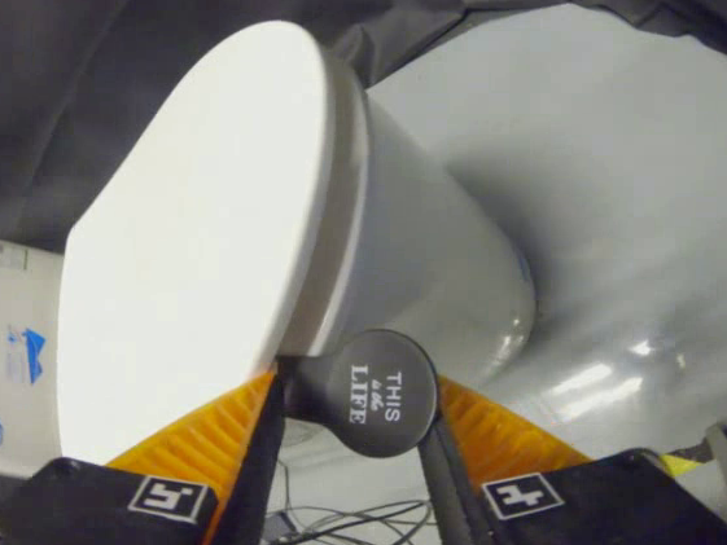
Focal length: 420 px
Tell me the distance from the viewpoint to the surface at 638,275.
396 mm

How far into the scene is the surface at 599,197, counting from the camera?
446 mm

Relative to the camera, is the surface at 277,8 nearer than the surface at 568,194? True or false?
false

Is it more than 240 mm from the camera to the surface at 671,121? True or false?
true

